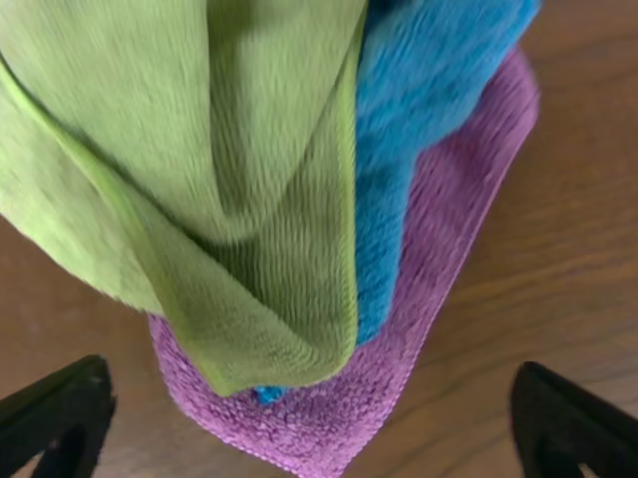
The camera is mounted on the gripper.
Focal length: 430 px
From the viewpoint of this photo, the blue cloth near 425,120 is 14.5cm away.
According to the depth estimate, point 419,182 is 17.2cm from the camera.
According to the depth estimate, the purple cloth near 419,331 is 16.2cm from the camera.
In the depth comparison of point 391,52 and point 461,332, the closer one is point 391,52.
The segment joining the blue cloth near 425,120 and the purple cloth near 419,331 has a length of 7.6cm.
